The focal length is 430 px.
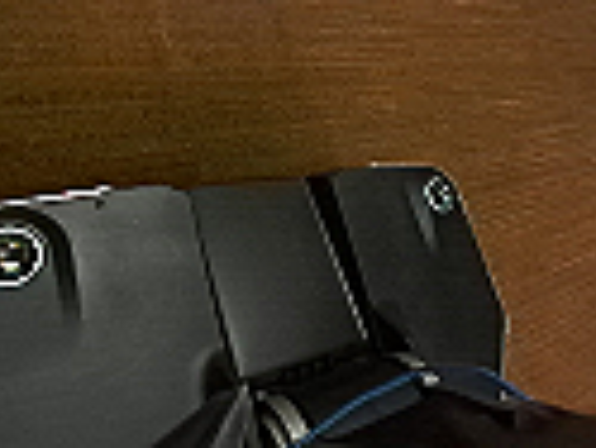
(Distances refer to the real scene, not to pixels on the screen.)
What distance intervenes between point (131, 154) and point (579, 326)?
1165mm

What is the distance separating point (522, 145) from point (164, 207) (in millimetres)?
916

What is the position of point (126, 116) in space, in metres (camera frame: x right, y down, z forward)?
(-0.310, -0.195, 0.794)

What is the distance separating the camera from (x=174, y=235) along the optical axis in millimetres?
483

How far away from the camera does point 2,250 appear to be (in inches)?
16.01

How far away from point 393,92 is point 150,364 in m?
0.783

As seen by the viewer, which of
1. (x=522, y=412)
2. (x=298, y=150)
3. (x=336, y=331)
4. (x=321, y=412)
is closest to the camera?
(x=522, y=412)

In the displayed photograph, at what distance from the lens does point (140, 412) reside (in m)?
0.422

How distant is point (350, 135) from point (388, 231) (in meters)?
0.395

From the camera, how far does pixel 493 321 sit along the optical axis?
0.639m

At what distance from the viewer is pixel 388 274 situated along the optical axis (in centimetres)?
57.7

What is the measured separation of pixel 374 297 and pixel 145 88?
0.577 m

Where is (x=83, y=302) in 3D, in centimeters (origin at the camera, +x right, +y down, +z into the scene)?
(-20.9, 7.7, 42.9)

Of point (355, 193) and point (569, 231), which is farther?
point (569, 231)

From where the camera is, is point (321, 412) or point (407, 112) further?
point (407, 112)

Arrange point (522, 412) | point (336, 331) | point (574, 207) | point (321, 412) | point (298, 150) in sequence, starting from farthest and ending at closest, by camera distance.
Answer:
point (574, 207) > point (298, 150) > point (336, 331) > point (321, 412) > point (522, 412)

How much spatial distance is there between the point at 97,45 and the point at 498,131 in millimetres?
907

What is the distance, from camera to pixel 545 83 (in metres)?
1.131

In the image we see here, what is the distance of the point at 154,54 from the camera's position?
82.8 centimetres

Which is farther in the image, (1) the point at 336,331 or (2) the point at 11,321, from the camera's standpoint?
(1) the point at 336,331

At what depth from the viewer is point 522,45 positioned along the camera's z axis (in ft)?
3.677

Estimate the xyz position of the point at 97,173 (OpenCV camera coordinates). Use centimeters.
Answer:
(-34.5, -8.7, 75.9)

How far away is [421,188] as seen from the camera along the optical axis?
0.653 meters
